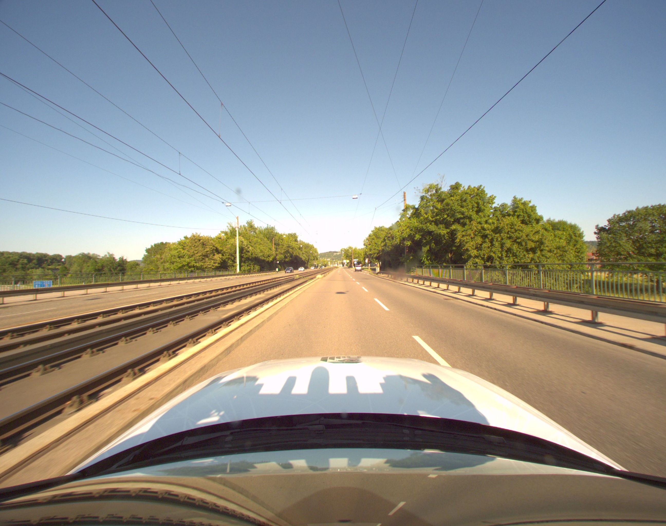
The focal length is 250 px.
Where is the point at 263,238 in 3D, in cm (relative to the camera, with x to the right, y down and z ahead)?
(-2324, -704, 7839)

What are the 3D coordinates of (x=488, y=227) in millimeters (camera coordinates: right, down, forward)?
(12915, -2898, 21321)

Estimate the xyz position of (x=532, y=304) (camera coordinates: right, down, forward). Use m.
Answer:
(6.58, 1.44, 8.41)

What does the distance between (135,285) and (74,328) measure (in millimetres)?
21035

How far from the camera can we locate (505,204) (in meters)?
24.8

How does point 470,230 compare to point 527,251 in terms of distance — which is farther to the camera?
point 470,230

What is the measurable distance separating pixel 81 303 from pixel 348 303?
1296cm

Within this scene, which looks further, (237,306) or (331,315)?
(237,306)

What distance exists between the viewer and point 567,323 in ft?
19.3

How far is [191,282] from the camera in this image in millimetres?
27869

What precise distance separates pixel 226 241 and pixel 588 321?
58370 mm

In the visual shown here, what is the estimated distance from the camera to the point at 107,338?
5430 millimetres

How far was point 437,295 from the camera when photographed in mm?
12239

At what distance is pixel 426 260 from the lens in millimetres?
30946

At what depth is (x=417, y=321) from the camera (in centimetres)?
658

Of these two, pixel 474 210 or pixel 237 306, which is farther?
pixel 474 210

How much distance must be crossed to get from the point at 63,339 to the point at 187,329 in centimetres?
202

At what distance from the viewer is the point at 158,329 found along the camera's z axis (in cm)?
606

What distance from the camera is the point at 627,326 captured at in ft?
17.8

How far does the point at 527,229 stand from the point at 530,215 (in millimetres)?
4226

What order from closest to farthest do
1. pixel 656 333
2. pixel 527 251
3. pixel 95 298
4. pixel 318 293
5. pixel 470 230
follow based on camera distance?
pixel 656 333 < pixel 318 293 < pixel 95 298 < pixel 527 251 < pixel 470 230

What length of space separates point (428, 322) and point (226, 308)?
22.5ft

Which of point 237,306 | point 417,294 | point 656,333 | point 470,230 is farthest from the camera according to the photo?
point 470,230
